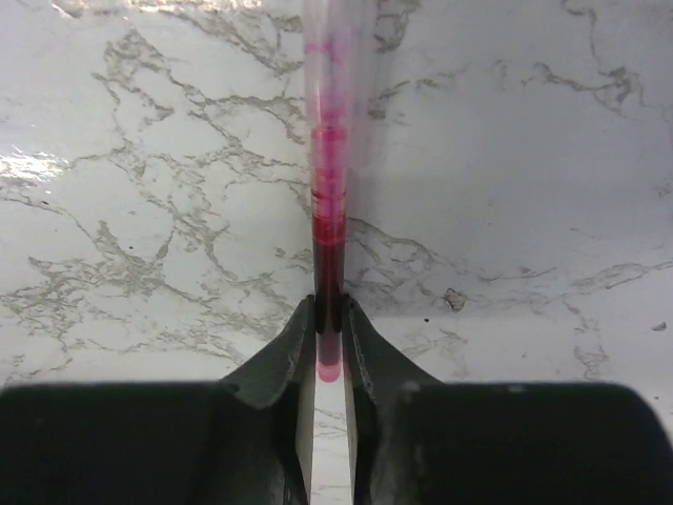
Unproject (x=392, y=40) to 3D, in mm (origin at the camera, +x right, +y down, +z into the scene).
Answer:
(13, -47, 90)

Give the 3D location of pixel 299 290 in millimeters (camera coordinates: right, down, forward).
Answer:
(-13, 13, 146)

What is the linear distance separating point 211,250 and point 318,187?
4.4 centimetres

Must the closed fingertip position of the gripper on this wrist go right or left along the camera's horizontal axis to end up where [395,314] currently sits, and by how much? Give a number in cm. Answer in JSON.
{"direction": "right", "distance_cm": 2.5}

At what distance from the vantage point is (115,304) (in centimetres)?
15.4

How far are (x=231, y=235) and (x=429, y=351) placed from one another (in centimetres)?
9.4

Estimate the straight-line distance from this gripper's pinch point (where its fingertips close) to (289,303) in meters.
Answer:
0.01

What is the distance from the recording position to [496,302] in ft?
0.48

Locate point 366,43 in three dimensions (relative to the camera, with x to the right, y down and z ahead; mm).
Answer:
(7, -46, 90)

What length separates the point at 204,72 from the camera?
95 mm

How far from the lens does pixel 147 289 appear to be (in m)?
0.15

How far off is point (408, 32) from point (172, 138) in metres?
0.06

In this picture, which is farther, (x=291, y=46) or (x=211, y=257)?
(x=211, y=257)

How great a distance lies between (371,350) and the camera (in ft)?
0.32

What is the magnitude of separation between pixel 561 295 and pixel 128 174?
14.5 centimetres

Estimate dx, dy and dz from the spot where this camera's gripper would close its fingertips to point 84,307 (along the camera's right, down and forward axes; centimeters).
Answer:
(-9.3, 0.0, 0.6)

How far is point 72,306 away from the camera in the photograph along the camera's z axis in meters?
0.15

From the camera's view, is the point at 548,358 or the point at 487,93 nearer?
the point at 487,93

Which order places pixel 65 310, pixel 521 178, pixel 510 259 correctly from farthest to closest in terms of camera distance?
pixel 65 310, pixel 510 259, pixel 521 178

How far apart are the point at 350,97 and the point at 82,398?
84 mm

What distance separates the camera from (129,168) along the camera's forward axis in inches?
4.47

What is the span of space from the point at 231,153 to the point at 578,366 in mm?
165

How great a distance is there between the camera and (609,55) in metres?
0.09

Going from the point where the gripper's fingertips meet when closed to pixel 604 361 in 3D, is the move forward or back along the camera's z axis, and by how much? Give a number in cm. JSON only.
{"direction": "forward", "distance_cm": 2.2}

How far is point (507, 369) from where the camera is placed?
17.6 cm

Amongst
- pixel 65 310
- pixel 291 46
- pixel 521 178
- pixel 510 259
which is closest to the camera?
pixel 291 46
